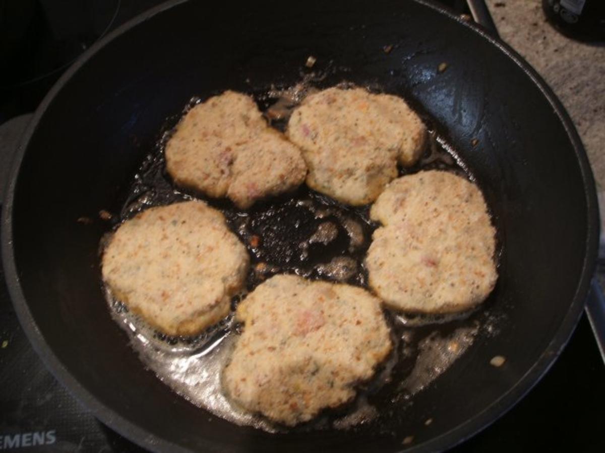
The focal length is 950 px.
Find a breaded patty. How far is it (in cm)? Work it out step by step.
Pixel: (303, 347)
Edge pixels: (225, 392), (378, 304)
Apparent span = √((378 − 225)² + (392 − 304)²) = 177 px
Physical span ≈ 9.5 cm
Distance = focal length × physical span / apparent span = 950 × 9.5 / 177 = 51.0 cm
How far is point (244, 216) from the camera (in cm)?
56.8
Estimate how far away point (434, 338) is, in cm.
52.7
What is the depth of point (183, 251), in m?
0.543
